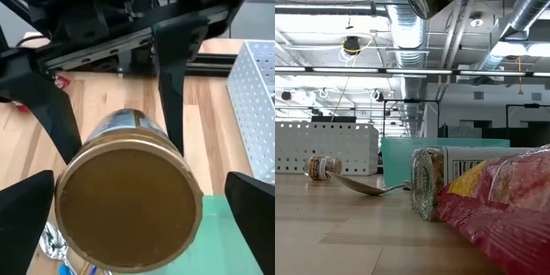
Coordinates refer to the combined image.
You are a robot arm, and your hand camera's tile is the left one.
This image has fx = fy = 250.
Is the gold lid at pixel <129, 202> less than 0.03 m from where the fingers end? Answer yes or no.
yes
